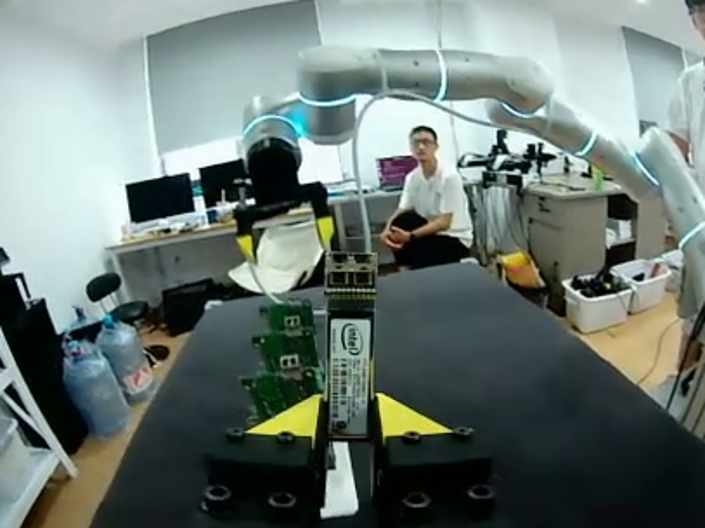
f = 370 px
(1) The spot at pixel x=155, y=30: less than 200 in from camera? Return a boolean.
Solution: true
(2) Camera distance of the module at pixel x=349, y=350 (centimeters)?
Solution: 11.4 cm.
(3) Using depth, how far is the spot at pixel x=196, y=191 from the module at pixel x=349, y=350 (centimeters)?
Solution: Roughly 335.4 cm in a straight line.
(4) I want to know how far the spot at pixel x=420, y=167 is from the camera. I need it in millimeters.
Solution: Depth: 2238 mm.
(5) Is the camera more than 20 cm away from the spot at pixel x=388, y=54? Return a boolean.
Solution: true
